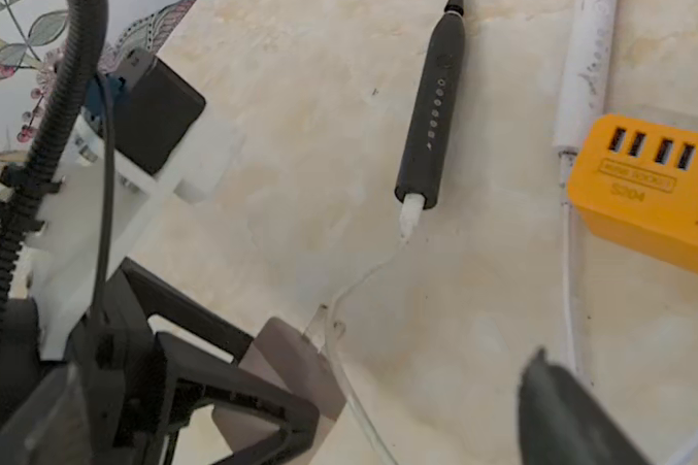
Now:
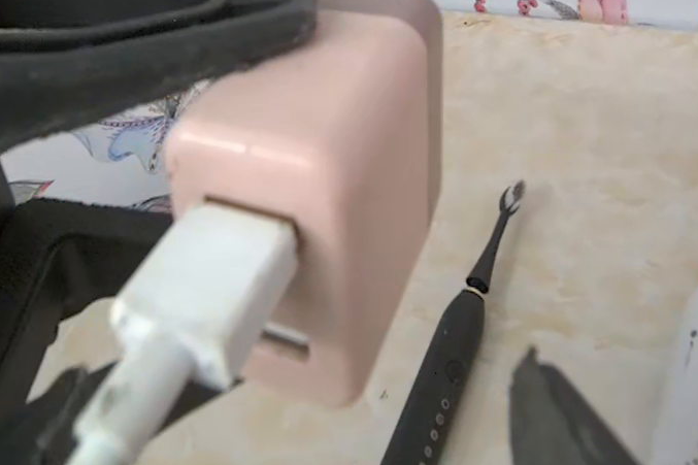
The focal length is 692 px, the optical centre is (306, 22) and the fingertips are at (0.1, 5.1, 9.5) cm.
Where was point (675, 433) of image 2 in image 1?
[578, 53]
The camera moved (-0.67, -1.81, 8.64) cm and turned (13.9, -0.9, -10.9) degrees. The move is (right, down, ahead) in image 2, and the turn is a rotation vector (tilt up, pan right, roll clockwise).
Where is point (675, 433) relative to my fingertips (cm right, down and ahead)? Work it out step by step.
In image 1: (578, 53)
Lens distortion: small, but non-square pixels can throw off triangulation
Estimated depth: about 28.3 cm
Right of the camera: about 15.1 cm
Down from the camera: about 15.7 cm
From the fingertips = (right, down, depth) - fingertips = (15.1, 15.7, 28.3) - (0.1, 5.1, 9.5) = (15.0, 10.6, 18.8) cm
Would closing now pinch that exact spot? no
